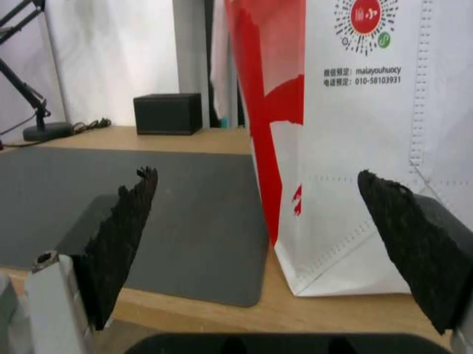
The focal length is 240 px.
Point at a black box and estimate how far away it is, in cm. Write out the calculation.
Position in the image: (171, 113)
Edges: (135, 114), (201, 114)
Size in pixels = 201 - 135 = 66 px
Physical size ~ 22.3 cm
Distance from the camera = focal length * physical size / size in pixels = 240 * 22.3 / 66 = 81.1 cm
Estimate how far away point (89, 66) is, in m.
0.95
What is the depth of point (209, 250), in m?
0.34
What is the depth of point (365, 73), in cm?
20.3
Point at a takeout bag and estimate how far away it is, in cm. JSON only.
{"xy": [355, 85], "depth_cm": 20.6}
